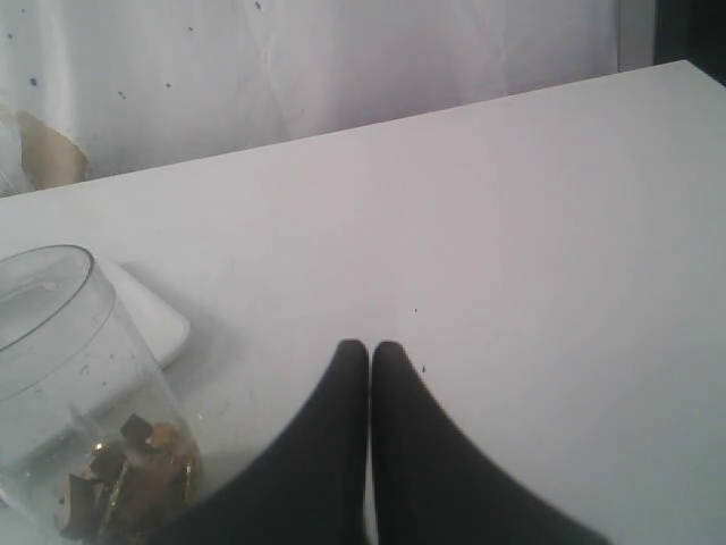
### Range to the tray located at [149, 319]?
(1) 0.276 meters (2) 0.504 meters
2

### At what distance from the camera does the measuring cup located at [68, 387] appear?
(1) 0.249 meters (2) 0.125 meters
1

### Tell me the distance from the camera to the surface at [277, 475].
(1) 0.069 meters (2) 0.109 meters (3) 0.171 meters
1

### How far does the camera sit from the surface at [217, 425]?
(1) 0.387 meters (2) 0.191 meters
1

### Tell me the distance from the camera to the surface at [622, 523].
(1) 0.267 meters (2) 0.188 meters
1

### Need depth of the surface at [225, 126] from the camera.
(1) 0.900 meters (2) 0.437 meters
1

